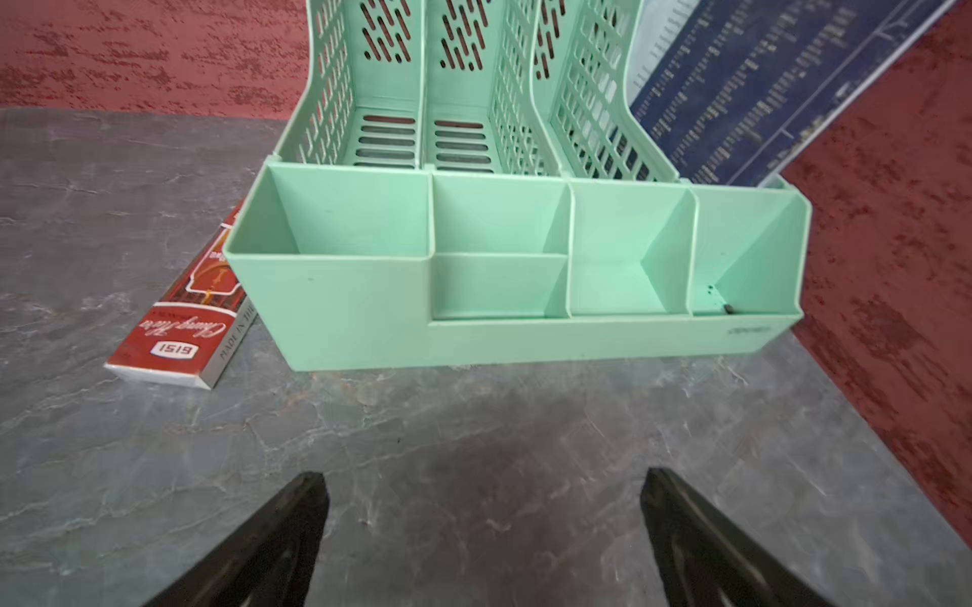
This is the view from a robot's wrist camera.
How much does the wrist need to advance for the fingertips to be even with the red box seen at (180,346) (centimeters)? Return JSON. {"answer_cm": 9.0}
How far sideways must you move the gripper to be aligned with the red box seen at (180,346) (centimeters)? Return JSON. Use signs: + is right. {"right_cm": -16.4}
